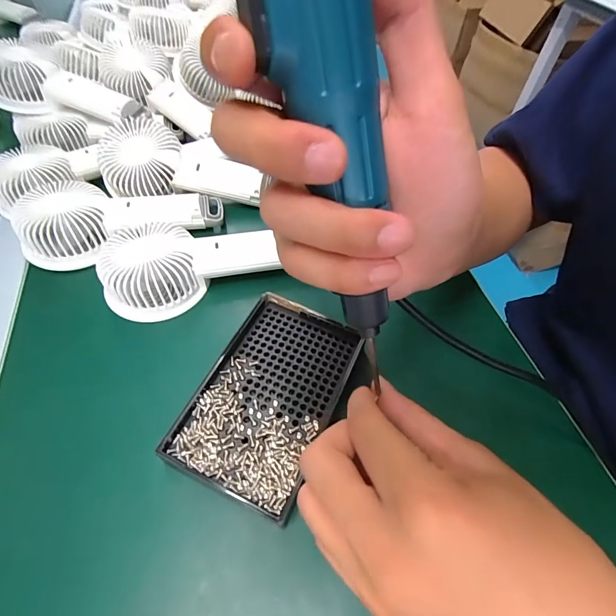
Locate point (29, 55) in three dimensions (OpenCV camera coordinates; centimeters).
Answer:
(-29.5, -26.7, 37.8)

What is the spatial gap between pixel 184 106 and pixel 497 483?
47.9cm

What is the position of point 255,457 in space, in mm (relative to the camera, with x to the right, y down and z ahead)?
(-33, 93, 223)

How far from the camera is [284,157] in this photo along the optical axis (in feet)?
0.364

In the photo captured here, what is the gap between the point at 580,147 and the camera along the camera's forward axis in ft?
0.792

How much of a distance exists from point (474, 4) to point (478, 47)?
324 millimetres

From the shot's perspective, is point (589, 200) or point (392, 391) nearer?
point (392, 391)

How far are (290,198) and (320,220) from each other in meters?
0.013

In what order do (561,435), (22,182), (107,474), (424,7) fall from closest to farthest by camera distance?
(424,7), (561,435), (22,182), (107,474)

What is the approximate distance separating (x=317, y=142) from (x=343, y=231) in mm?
29

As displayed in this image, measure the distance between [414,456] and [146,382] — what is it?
589mm

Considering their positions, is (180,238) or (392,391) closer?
(392,391)

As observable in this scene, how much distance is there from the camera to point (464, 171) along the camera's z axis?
0.133 meters

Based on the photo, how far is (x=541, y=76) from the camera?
3.629 feet

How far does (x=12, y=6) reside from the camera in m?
0.631

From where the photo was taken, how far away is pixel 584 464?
24.2 cm

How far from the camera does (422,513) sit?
116mm

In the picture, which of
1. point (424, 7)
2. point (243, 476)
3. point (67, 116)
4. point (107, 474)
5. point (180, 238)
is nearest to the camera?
point (424, 7)

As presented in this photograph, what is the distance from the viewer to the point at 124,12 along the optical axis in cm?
57.1

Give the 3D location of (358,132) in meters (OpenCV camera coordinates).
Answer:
(0.017, -0.059, 0.119)

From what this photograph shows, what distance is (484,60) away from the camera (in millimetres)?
1509

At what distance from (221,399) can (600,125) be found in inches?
12.06

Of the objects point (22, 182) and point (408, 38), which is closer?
point (408, 38)
